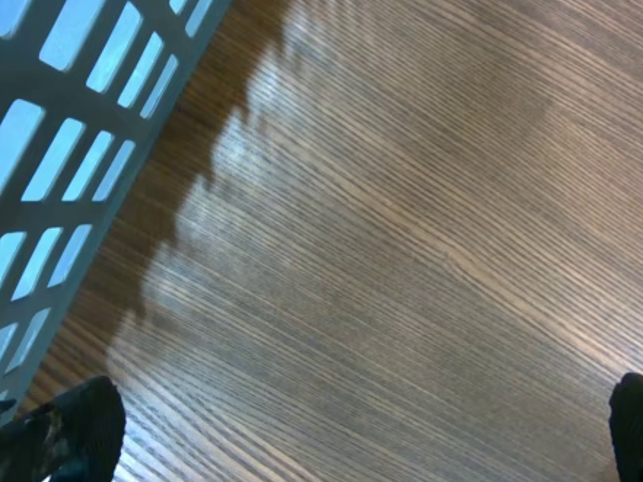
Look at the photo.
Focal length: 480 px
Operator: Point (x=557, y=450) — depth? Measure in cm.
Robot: 23
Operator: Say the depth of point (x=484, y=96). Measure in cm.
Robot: 23
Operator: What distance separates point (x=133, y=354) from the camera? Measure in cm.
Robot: 24
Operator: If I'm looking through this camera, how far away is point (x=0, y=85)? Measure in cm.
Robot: 13
